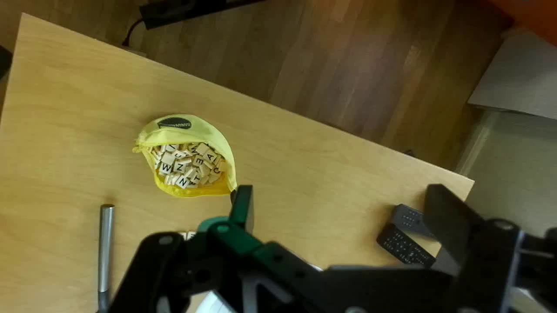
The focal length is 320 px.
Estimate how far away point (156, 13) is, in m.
1.03
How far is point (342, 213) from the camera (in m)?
0.68
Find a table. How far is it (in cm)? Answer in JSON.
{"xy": [65, 108], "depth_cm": 50.1}
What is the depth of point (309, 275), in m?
0.09
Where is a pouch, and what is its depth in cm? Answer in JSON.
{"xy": [187, 135], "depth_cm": 50.6}
